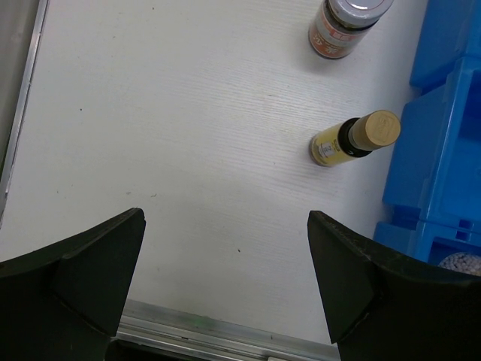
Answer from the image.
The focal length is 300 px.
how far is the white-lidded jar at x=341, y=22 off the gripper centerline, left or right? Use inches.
right by 4.4
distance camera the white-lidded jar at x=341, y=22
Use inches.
11.6
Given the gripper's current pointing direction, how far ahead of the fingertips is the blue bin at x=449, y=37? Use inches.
9.0
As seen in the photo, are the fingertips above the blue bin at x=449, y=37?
no
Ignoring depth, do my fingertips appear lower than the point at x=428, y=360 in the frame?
no
